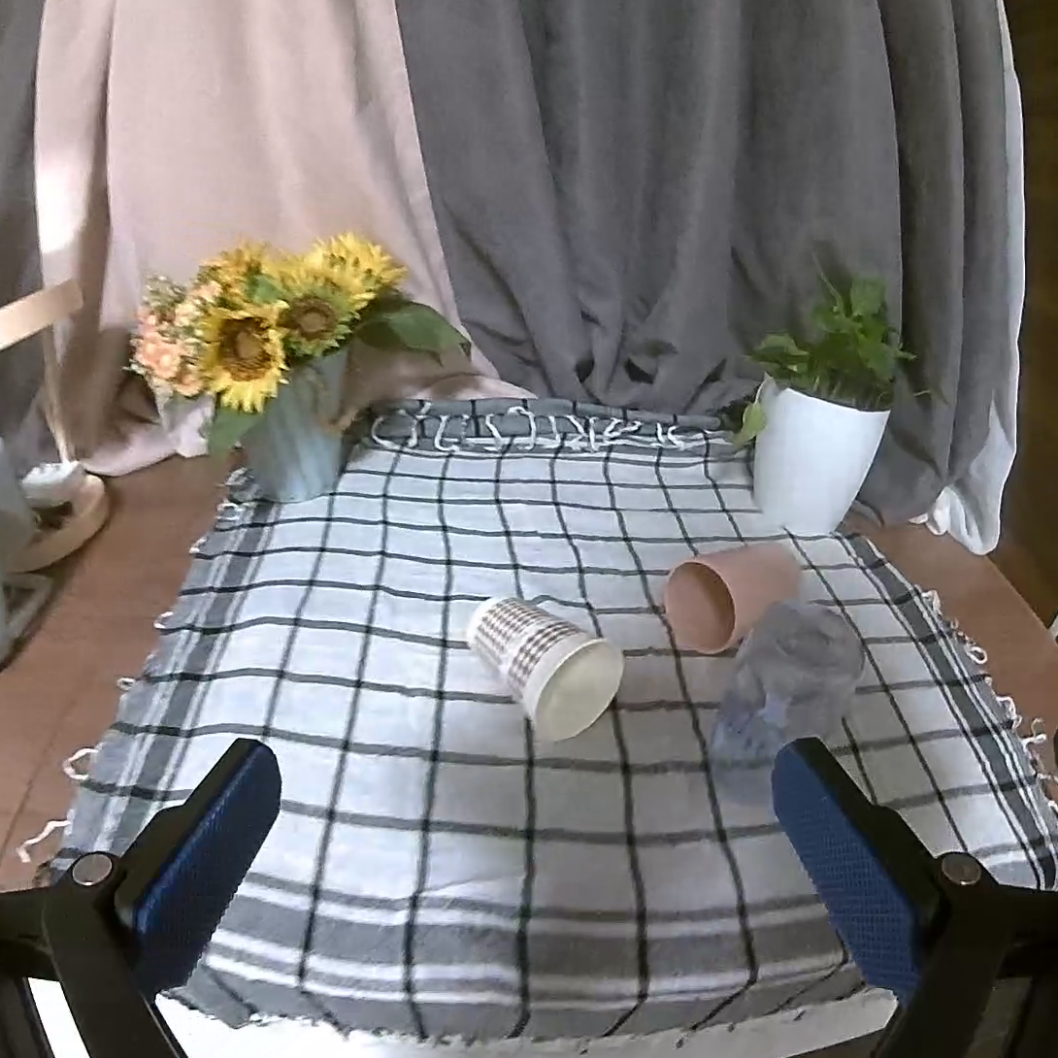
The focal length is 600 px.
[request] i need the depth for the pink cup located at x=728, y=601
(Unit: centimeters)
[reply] 45 centimeters
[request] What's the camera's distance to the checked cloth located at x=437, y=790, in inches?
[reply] 14 inches
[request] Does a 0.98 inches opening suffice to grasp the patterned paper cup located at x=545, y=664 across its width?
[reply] no
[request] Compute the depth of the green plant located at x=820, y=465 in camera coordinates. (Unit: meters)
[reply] 0.54 meters
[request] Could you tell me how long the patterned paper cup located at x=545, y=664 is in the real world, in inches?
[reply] 4 inches
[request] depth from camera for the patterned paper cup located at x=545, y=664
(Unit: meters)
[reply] 0.35 meters
